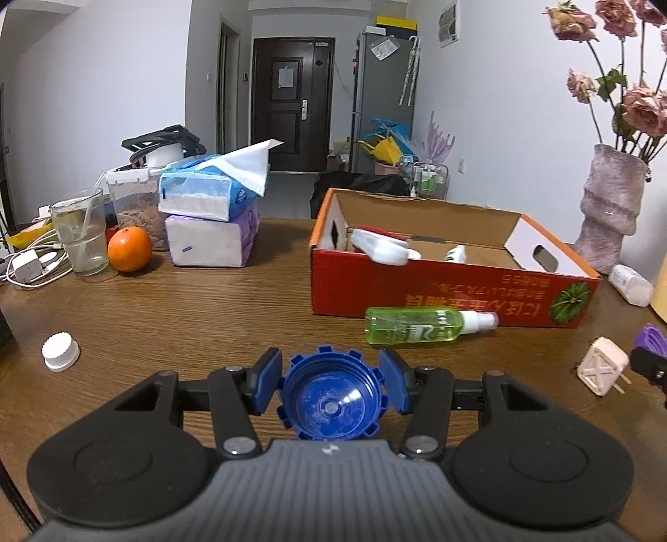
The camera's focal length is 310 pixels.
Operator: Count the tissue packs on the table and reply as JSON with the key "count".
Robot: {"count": 2}
Operator: Check: the green spray bottle at x=417, y=324 nearer than 56 centimetres to camera? Reply YES or NO.
Robot: YES
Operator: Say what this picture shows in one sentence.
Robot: A gripper holds a blue toothed cap at a cluttered wooden table inside a home.
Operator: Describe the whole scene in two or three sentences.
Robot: A black gripper holds a round blue toothed cap over a brown wooden table. On the table are an open red cardboard box, a green spray bottle, tissue packs, an orange, a glass, a white charger and a vase of pink flowers. Behind it is a white-walled room with a dark door and a grey refrigerator.
Operator: checking depth order, the wooden table at x=208, y=308 or the spot at x=231, y=69 nearer the camera?
Robot: The wooden table at x=208, y=308
